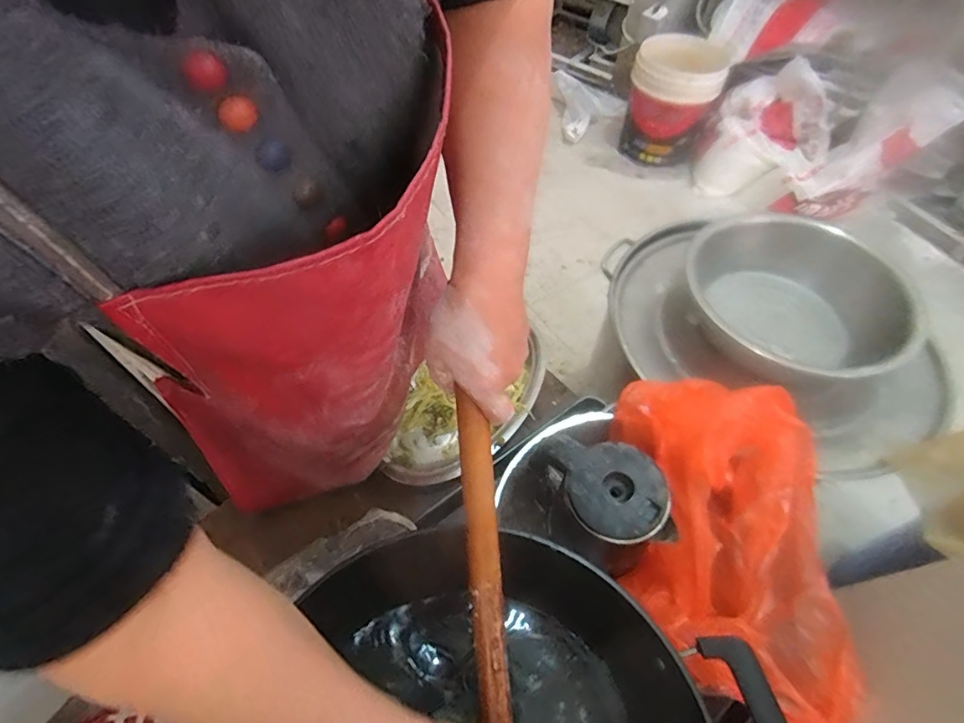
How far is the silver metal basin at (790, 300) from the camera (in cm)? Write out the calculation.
Opposite edges: (692, 302), (919, 302)
Physical size: about 36.1 cm
Size in pixels = 919 - 692 = 227 px
Focal length: about 490 px
Depth = focal length * physical size / size in pixels = 490 * 36.1 / 227 = 77.9 cm
